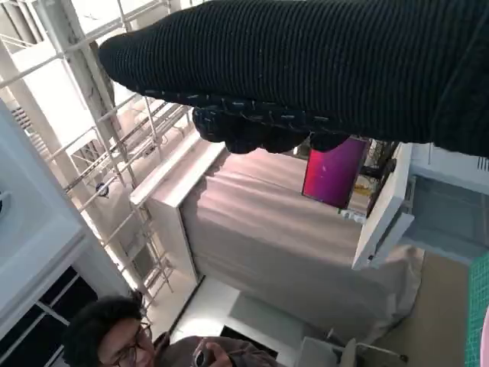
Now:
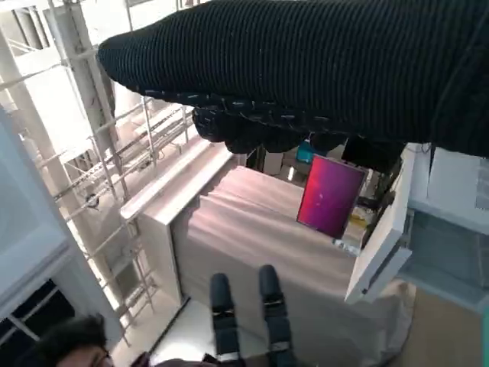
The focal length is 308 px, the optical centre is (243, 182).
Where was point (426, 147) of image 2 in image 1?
hidden
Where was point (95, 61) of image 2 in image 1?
[89, 50]
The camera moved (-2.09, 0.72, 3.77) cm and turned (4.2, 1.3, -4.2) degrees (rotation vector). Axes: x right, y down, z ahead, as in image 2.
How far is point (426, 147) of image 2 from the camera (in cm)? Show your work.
Match in image 1: hidden, so can't triangulate
Depth by eye: about 201.8 cm
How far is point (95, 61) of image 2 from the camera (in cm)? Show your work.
Match in image 1: (89, 50)
Lens distortion: small
Corrected for the turn = (89, 50) rotated by (-4.2, -1.3, 4.2) degrees = (94, 64)
Shift in y = 64 - 61 = 3 px, too small to triangulate
Depth by eye: about 222.5 cm
